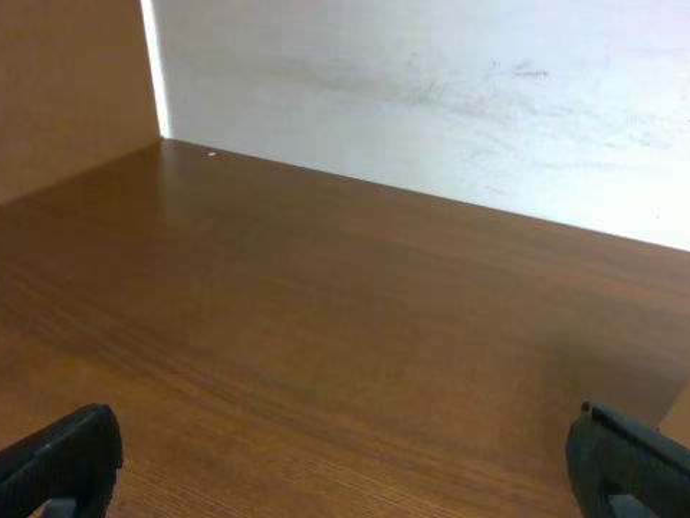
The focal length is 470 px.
- point-to-point distance the surface at 52,445–the surface at 151,281: 374 mm
- the surface at 686,472 distance to camera: 64 mm
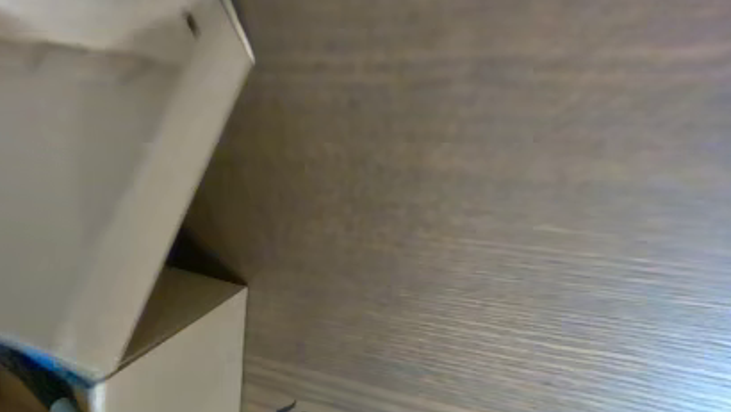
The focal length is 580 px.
- point-to-point distance the surface at 70,198–the surface at 412,280: 146 mm
- the surface at 605,320 distance to camera: 231 mm
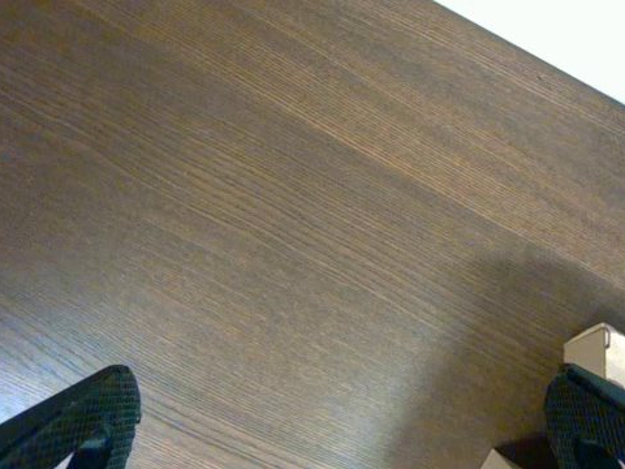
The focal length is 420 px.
- point-to-point distance the surface at 70,422–the surface at 567,395: 95 mm
- the surface at 444,130 distance to camera: 357 mm
